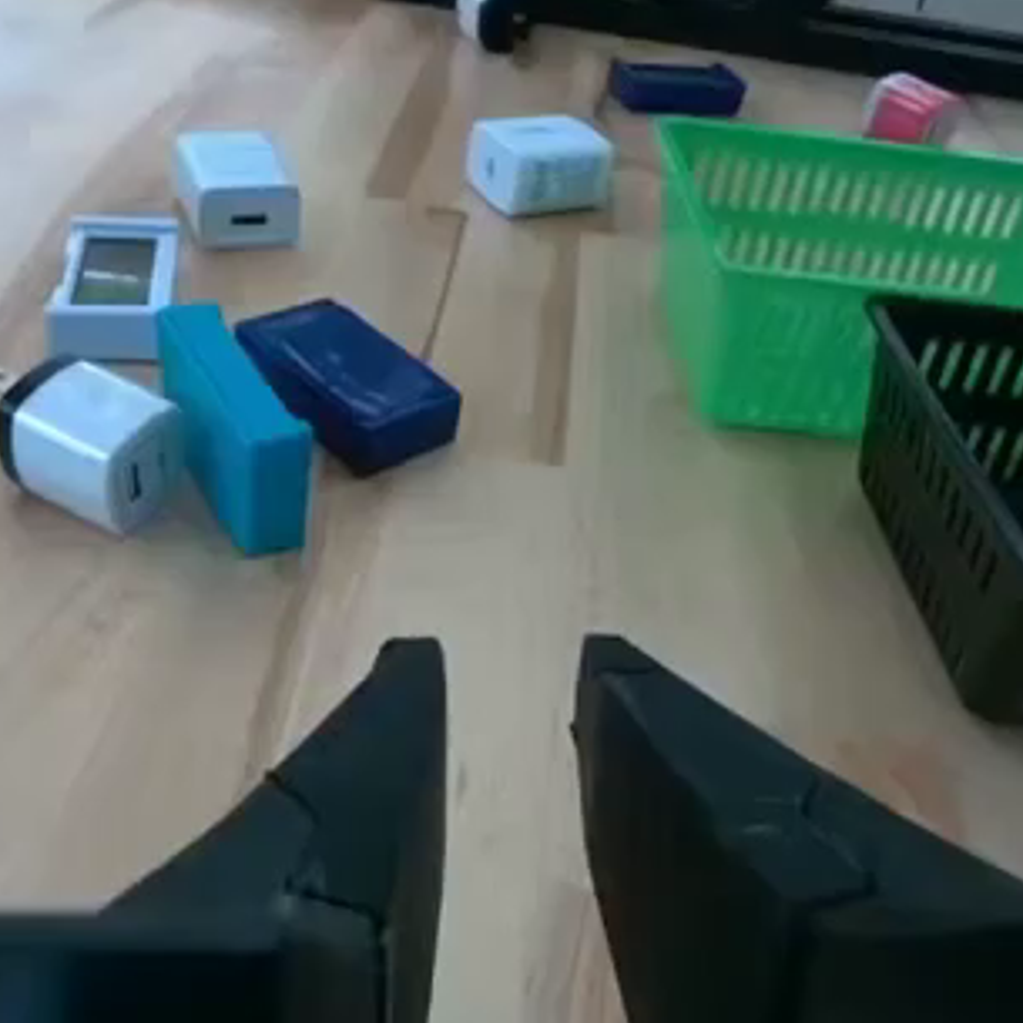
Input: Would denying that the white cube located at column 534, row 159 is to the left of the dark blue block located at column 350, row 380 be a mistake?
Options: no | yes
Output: no
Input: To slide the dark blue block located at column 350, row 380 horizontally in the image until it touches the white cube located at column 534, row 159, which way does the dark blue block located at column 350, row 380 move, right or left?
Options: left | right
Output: right
